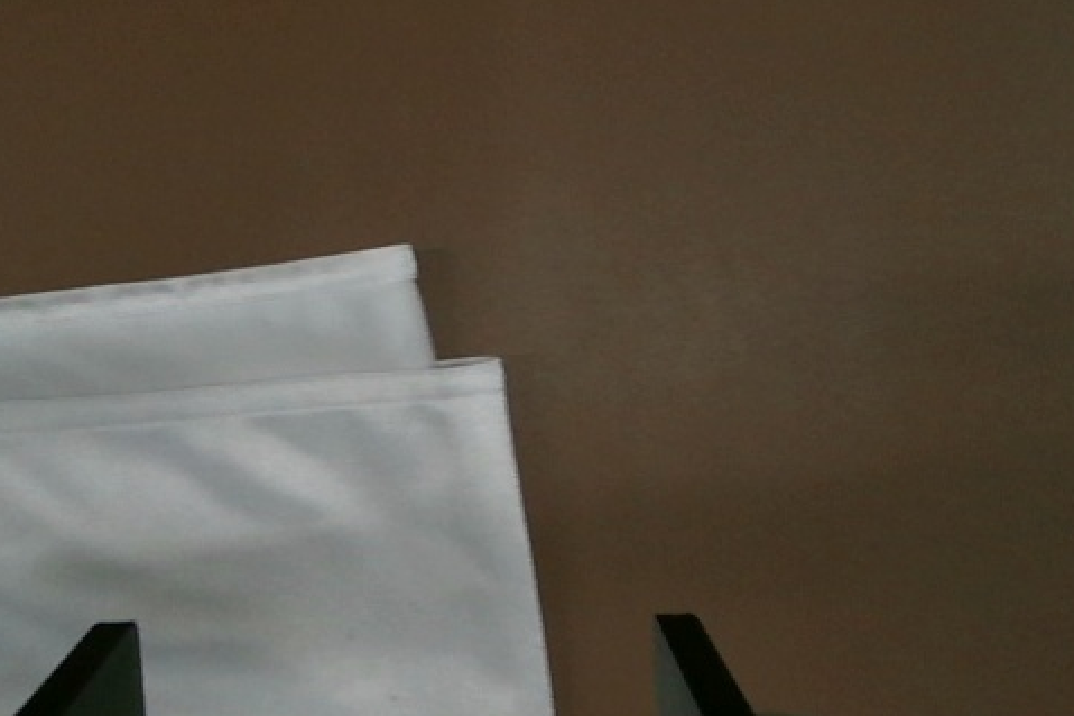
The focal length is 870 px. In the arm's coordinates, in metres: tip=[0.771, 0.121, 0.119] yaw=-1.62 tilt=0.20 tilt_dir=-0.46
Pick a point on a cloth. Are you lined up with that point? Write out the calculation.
Cloth: pixel (310, 539)
Going straight down, the gripper lands at: (392, 523)
Error right in the picture ≈ -0.027 m
Error up in the picture ≈ -0.004 m
Picture right, in the arm's axes = (cos(yaw), sin(yaw)) = (cos(-1.62), sin(-1.62)) = (-0.049, -0.999)
Picture up, in the arm's axes = (-sin(yaw), cos(yaw)) = (0.999, -0.049)
Move = error right × picture right + error up × picture up = -0.027 × (-0.049, -0.999) + (-0.004) × (0.999, -0.049) = (-0.003, 0.027) m
Target = tip + move = (0.771, 0.121) + (-0.003, 0.027) = (0.768, 0.148) m
Distance to move = √((-0.003)² + 0.027²) = 0.027 m
Lined up (within 0.02 m)? 0.027 ≥ 0.02, so no
